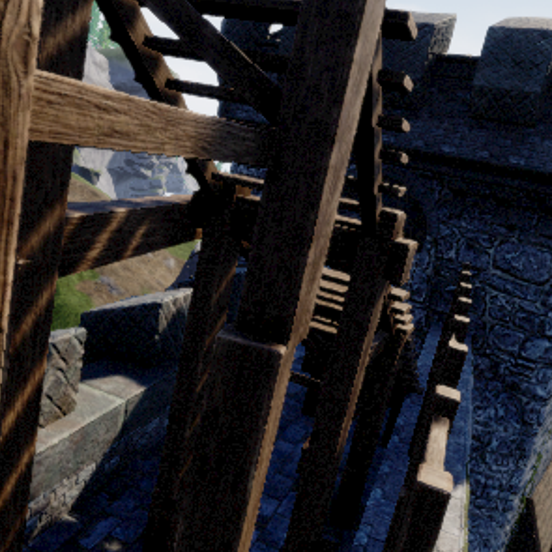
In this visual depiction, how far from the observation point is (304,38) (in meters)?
2.28

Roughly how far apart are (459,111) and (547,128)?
6.12 ft

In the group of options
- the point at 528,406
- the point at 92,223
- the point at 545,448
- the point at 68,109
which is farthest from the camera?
the point at 545,448

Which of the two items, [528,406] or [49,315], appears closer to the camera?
[49,315]

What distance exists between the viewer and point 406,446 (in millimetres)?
7670

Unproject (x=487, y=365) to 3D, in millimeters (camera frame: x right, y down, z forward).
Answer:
(4845, 2095, 14218)

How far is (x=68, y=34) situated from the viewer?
2.81 m

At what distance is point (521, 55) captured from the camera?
1256 cm

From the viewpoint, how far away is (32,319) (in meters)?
3.09

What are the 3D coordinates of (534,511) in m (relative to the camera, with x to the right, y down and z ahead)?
(7.05, 6.52, 16.93)

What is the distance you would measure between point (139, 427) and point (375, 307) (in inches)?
162

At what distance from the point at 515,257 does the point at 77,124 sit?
45.2 ft

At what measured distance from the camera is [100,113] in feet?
4.22

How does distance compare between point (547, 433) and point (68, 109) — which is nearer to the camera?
point (68, 109)

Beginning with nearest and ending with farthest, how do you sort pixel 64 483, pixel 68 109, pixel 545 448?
1. pixel 68 109
2. pixel 64 483
3. pixel 545 448

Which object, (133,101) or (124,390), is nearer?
(133,101)

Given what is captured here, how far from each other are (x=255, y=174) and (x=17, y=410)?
1467 cm

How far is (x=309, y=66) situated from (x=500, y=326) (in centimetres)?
1287

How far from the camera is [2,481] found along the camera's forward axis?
318cm

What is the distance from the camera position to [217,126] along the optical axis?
1875mm

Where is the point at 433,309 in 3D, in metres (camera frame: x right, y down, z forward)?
(3.76, 0.83, 14.82)

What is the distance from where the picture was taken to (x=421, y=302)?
14760 mm

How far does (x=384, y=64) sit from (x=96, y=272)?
33.0 m
